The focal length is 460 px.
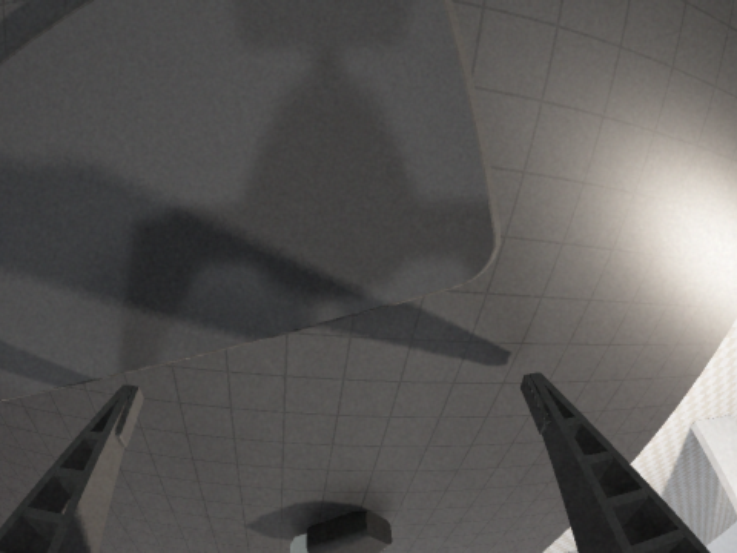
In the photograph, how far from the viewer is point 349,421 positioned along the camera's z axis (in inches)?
4.73

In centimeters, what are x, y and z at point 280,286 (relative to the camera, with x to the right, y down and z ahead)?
(-1.6, 0.2, 8.3)

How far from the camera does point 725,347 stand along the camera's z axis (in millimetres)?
1393

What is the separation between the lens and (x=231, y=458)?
0.419 feet

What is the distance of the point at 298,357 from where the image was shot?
10.5cm

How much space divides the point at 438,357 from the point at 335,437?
0.131 ft

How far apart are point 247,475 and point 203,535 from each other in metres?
0.061

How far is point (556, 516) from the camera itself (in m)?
0.176

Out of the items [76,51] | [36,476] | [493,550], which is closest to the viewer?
[76,51]

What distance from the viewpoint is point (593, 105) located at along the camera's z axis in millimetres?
76

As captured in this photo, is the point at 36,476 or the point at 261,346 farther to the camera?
the point at 36,476

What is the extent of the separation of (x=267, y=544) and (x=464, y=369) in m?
0.125

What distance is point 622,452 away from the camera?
149mm

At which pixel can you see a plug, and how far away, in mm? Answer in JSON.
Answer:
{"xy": [346, 535], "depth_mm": 142}

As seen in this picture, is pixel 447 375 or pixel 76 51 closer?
pixel 76 51

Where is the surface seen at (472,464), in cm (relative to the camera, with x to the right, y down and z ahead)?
(3.5, 6.2, 13.9)

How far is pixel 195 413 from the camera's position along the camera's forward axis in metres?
0.115

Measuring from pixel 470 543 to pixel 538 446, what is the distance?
0.261ft
